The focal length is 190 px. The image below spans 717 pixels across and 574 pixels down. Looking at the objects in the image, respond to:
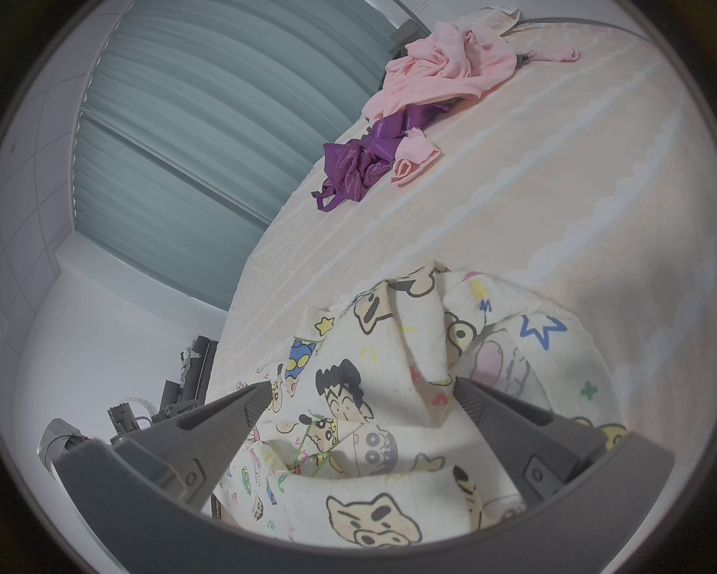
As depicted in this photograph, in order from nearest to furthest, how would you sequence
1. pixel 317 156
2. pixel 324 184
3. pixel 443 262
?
pixel 443 262, pixel 324 184, pixel 317 156

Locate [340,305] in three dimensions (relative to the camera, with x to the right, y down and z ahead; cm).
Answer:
(-1.9, 2.0, 21.0)

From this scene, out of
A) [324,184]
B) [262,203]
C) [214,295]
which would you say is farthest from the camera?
[214,295]

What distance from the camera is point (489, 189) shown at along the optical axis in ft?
0.427

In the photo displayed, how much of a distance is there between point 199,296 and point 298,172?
1.911 metres

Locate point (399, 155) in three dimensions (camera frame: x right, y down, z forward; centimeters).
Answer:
(5.5, -17.5, 22.4)

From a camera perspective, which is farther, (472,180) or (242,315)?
(242,315)

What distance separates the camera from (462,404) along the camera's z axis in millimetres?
78

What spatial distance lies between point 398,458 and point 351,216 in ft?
0.967

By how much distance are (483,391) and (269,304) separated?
43.6cm

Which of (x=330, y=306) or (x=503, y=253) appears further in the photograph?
(x=330, y=306)

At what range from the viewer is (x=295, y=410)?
0.154 m

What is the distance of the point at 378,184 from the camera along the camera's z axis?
27.7 cm

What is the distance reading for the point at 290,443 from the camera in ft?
0.531

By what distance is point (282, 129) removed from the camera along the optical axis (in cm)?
102.7

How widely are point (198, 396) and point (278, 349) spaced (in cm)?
227.0

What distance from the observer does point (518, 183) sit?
4.41 inches

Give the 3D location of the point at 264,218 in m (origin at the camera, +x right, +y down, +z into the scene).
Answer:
(-0.793, -0.580, 1.491)

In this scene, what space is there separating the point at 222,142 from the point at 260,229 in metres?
0.774

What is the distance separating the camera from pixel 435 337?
9.1 centimetres

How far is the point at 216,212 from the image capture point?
135.1 centimetres

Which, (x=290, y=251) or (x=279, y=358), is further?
(x=290, y=251)

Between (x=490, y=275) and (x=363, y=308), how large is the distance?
3.29 inches
